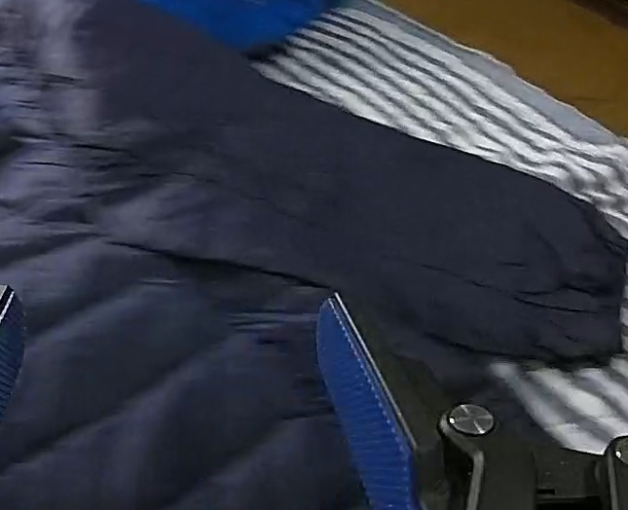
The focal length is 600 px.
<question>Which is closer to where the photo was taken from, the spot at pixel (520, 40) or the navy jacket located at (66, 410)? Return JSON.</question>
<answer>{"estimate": "navy jacket located at (66, 410)"}</answer>
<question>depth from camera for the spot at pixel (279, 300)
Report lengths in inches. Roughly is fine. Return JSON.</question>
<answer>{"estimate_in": 12}</answer>
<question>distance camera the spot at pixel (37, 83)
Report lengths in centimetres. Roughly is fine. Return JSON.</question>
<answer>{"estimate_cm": 44}</answer>
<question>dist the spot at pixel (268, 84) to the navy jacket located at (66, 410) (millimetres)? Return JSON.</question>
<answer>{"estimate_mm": 282}</answer>
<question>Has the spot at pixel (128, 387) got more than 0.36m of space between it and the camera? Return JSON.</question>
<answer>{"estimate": false}</answer>
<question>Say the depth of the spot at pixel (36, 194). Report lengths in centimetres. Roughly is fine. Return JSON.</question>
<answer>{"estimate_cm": 36}</answer>
